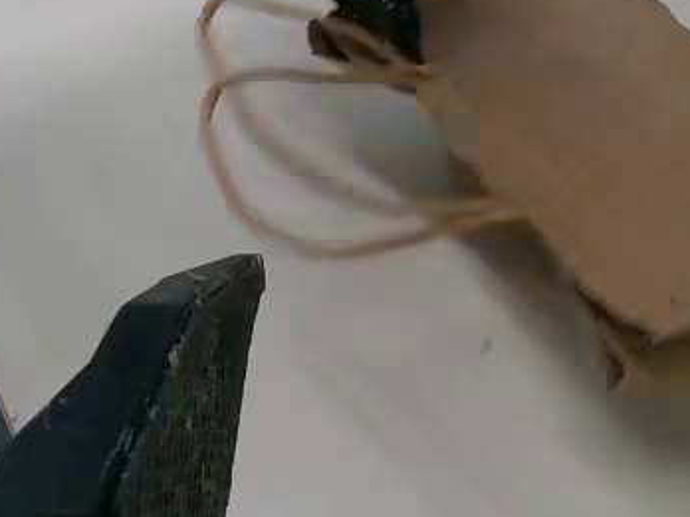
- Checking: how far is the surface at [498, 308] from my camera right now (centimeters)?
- 31 cm.
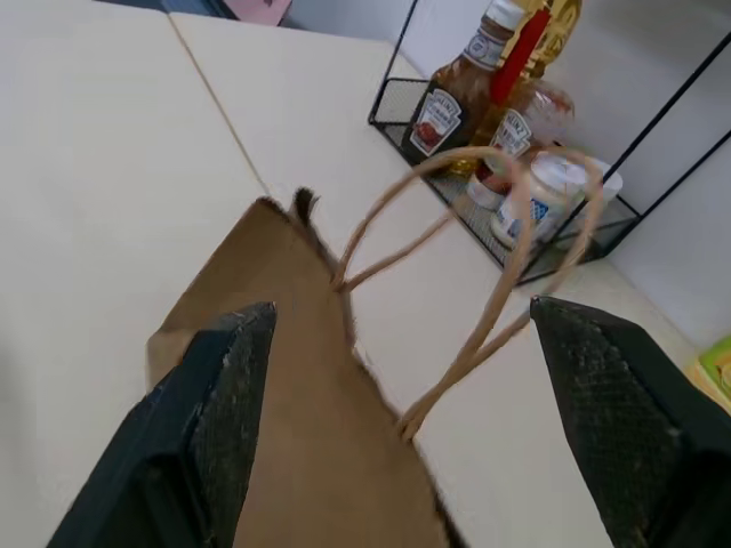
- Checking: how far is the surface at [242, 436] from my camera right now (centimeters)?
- 8 cm.
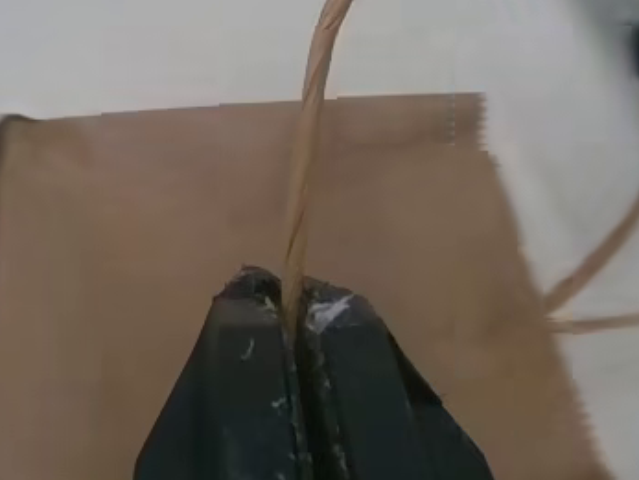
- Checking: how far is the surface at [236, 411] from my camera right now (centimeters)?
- 7 cm.
